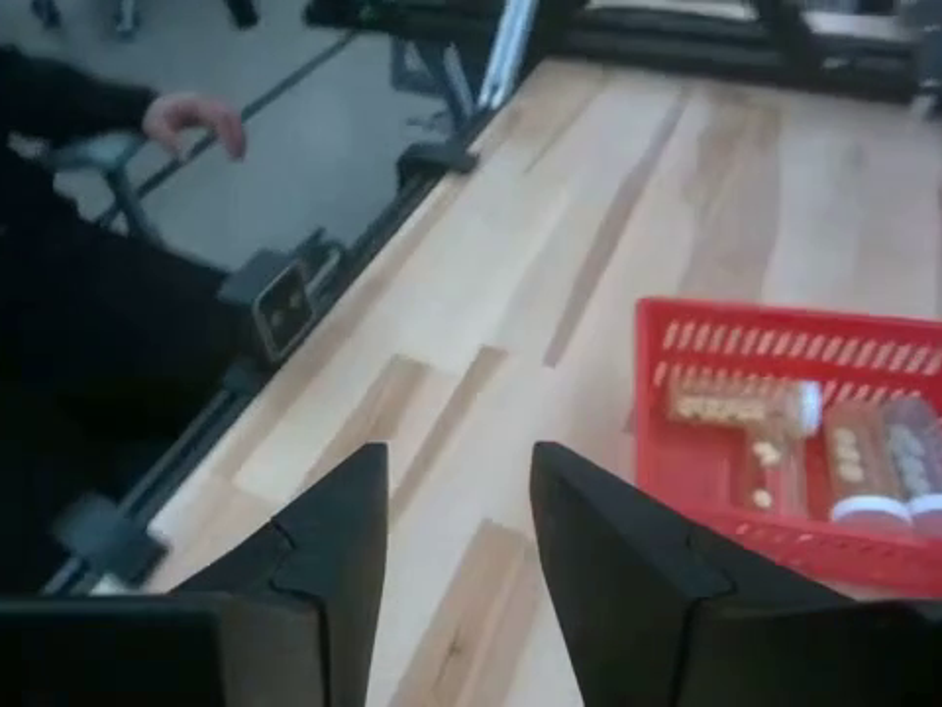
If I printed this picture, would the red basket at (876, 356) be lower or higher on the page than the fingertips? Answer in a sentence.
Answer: In the picture, the red basket at (876, 356) appears higher than the fingertips.
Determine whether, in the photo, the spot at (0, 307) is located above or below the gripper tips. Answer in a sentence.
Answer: The spot at (0, 307) appears above the gripper tips in the photo.
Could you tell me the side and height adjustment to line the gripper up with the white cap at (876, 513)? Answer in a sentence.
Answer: Depth aside, aligning with the white cap at (876, 513) needs a move of 18.1 cm to the right and 9.3 cm down.
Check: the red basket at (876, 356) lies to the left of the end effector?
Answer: no
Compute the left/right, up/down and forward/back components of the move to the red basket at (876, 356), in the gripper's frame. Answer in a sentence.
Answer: Measured from the fingertips in the end effector's frame, the red basket at (876, 356) lies 20.9 cm to the right, 4.6 cm down and 17.9 cm forward.
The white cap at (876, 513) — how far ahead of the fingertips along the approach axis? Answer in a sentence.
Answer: For the fingertips to be even with the white cap at (876, 513), the arm must advance 12.1 cm.
